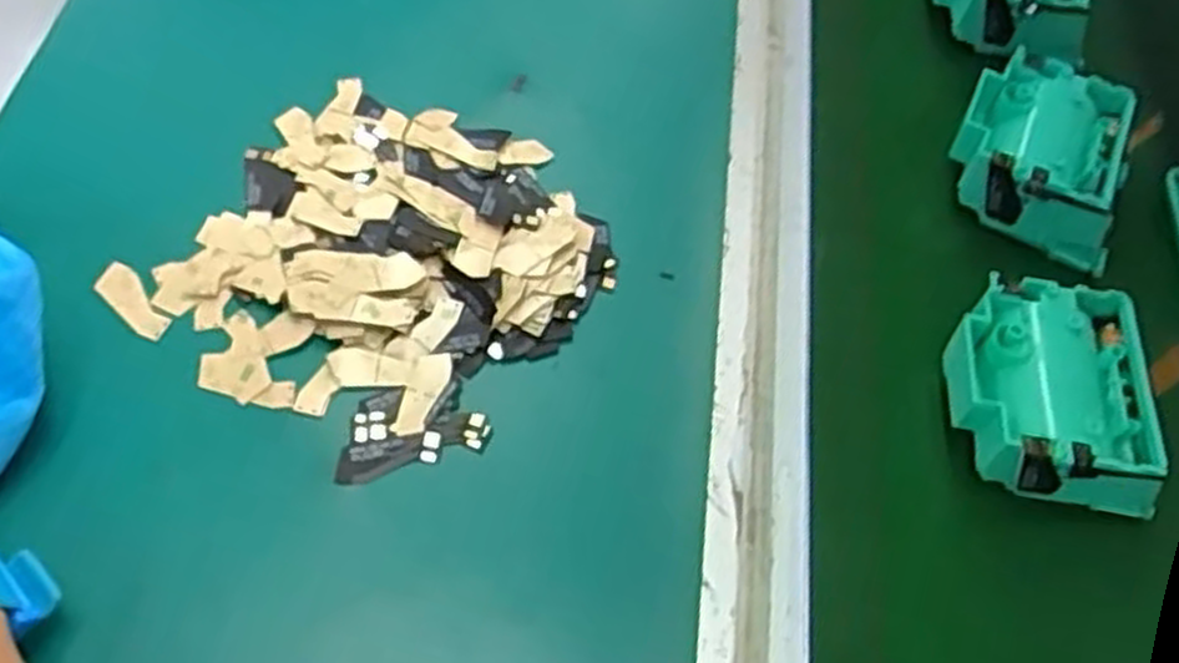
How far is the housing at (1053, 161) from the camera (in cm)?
43.2
